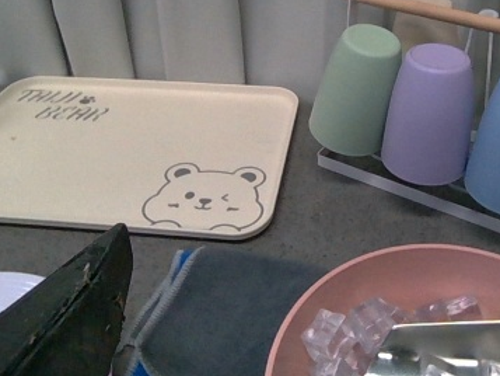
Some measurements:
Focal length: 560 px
<question>Does aligning the hand with the cup rack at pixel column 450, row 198 involve moving right?</question>
<answer>Yes.</answer>
<question>Need the left-right offset of the pink bowl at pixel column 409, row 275 wrt the fingertips. (Unit: m)</question>
<answer>Right: 0.060 meters.</answer>
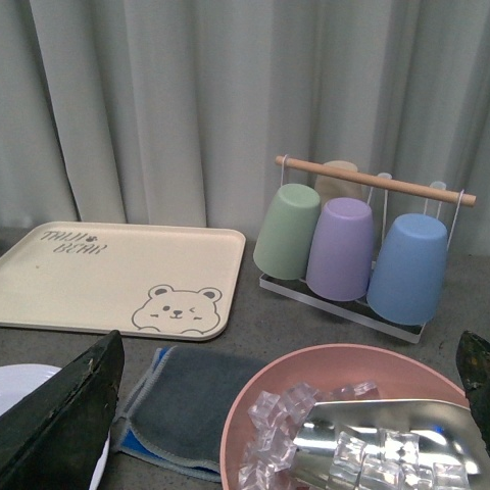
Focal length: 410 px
<question>Does aligning the hand with the pink bowl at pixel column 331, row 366 involve moving right?</question>
<answer>Yes.</answer>
<question>Need the left-right offset of the cup rack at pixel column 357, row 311 wrt the fingertips. (Unit: m)</question>
<answer>Right: 0.131 meters.</answer>
